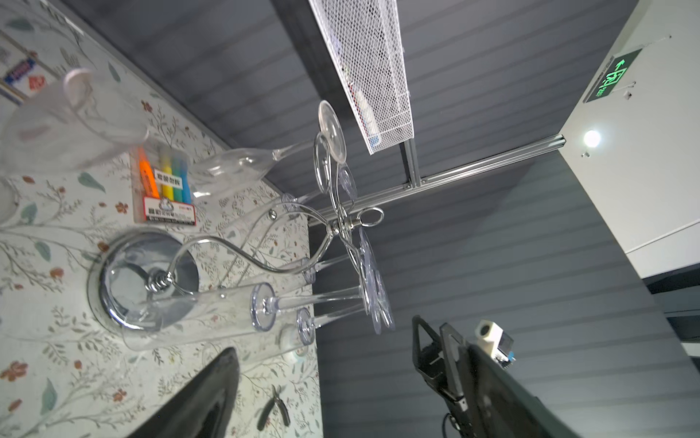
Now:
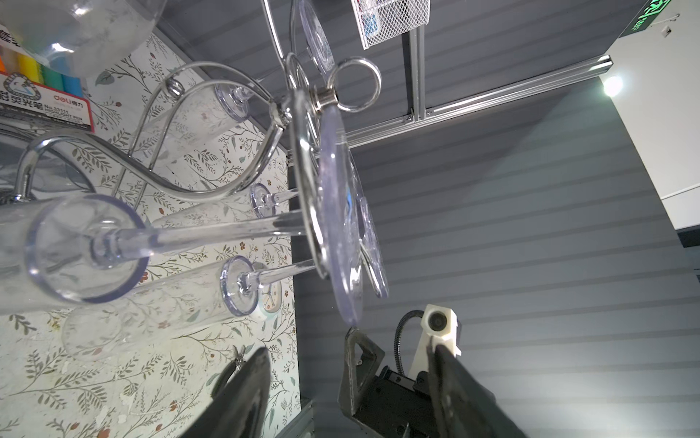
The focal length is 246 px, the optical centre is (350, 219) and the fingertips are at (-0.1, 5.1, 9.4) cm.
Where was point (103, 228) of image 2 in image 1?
[267, 298]
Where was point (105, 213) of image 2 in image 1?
[267, 291]
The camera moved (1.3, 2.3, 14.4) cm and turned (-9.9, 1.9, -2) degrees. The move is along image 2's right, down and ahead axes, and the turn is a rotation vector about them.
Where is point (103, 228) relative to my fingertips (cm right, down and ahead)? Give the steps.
In image 1: (267, 298)
Lens distortion: small
Without the rotation = (267, 298) rotated by (9.9, -1.9, 2) degrees = (259, 251)
Parallax in x = 259 − 103 = 156 px
Pixels from centre = 259 − 350 = -91 px
Depth = (focal length × move right − pixels from centre × move ahead) / parallax = (246 × 1.3 − (-91) × 14.4) / 156 = (319.8 − (-1310.4)) / 156 = 1630.2 / 156 = 10.5 cm
Right of the camera = (x − centre x) × depth / focal length = (103 − 350) × 10.5 / 246 = -10.5 cm
Down from the camera = (y − centre y) × depth / focal length = (228 − 219) × 10.5 / 246 = 0.4 cm
Offset = (right, down, depth) − fingertips = (-10.5, 0.4, 10.5) − (-0.1, 5.1, 9.4) = (-10.4, -4.7, 1.1) cm
Would closing now pinch that exact spot? no
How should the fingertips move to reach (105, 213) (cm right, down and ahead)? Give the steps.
In image 1: (267, 291)
Lens distortion: small
Without the rotation = (267, 291) rotated by (9.9, -1.9, 2) degrees = (259, 244)
Parallax in x = 259 − 105 = 154 px
Pixels from centre = 259 − 350 = -91 px
Depth = (focal length × move right − pixels from centre × move ahead) / parallax = (246 × 1.3 − (-91) × 14.4) / 154 = (319.8 − (-1310.4)) / 154 = 1630.2 / 154 = 10.6 cm
Right of the camera = (x − centre x) × depth / focal length = (105 − 350) × 10.6 / 246 = -10.6 cm
Down from the camera = (y − centre y) × depth / focal length = (213 − 219) × 10.6 / 246 = -0.3 cm
Offset = (right, down, depth) − fingertips = (-10.6, -0.3, 10.6) − (-0.1, 5.1, 9.4) = (-10.5, -5.4, 1.2) cm
Would closing now pinch that exact spot? no
